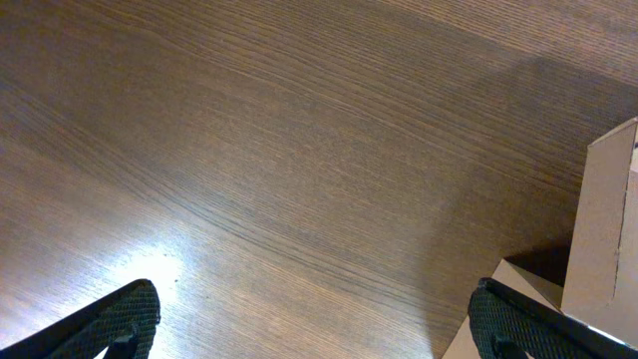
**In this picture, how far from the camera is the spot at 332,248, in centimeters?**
33 centimeters

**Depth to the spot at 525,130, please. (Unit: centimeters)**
29 centimeters

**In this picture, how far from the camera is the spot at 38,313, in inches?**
16 inches

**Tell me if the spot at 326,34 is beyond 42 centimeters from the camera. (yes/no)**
no

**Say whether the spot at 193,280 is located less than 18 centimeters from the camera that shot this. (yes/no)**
no

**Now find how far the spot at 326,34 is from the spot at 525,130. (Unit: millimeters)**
204 millimeters

